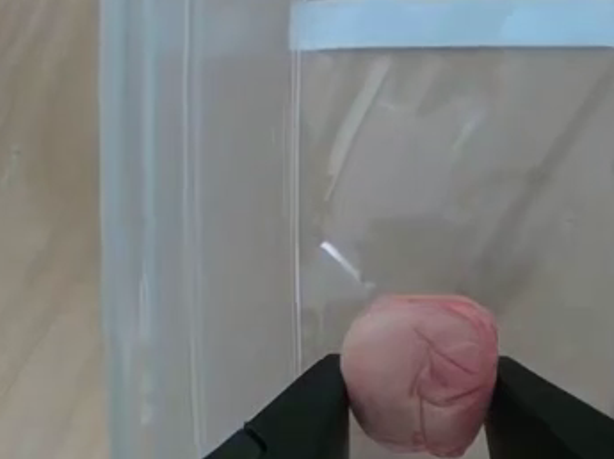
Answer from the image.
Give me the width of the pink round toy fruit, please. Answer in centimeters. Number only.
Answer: 2.5
